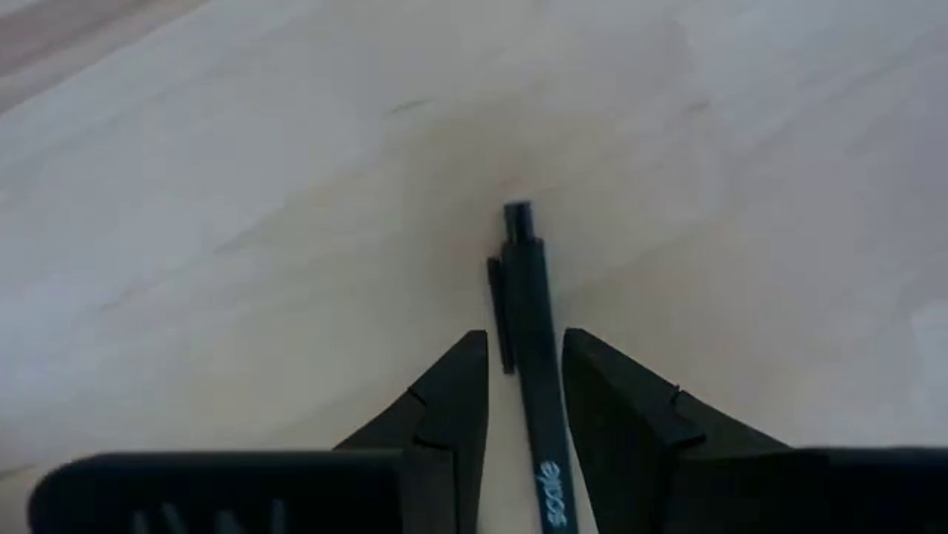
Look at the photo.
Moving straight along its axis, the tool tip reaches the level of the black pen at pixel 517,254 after 1.1 cm.
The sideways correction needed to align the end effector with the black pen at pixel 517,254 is 0.1 cm to the left.
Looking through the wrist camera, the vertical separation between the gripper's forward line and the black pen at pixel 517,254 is 2.1 cm up.
